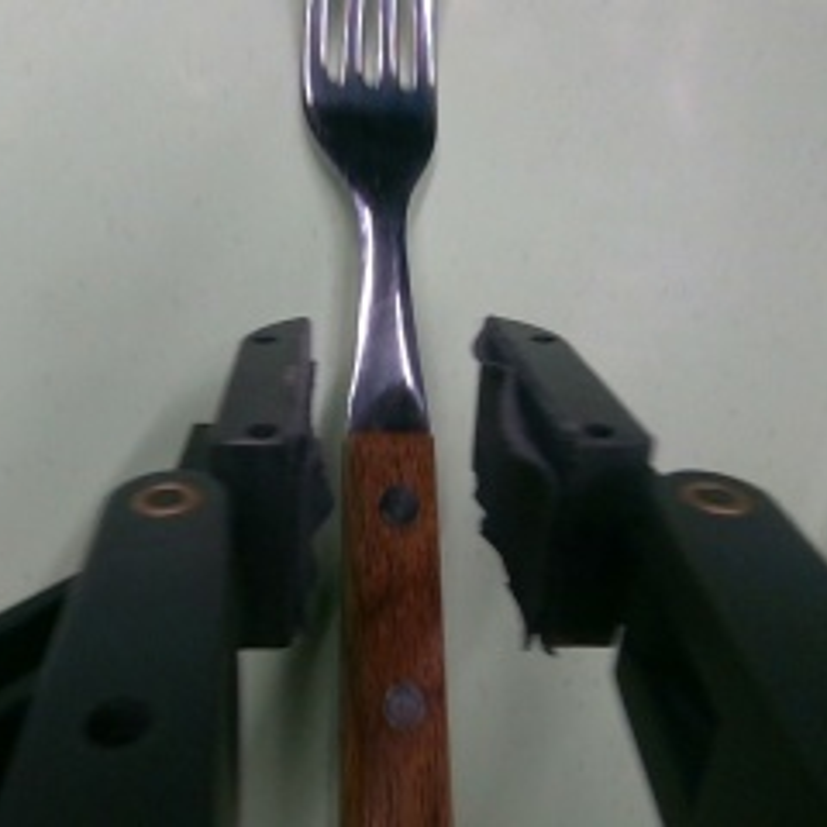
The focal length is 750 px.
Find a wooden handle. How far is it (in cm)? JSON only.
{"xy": [391, 715], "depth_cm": 8.8}
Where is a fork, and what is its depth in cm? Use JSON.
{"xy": [366, 94], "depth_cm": 13.5}
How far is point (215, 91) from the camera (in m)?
0.131
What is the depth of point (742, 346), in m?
0.137
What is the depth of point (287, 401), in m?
0.082
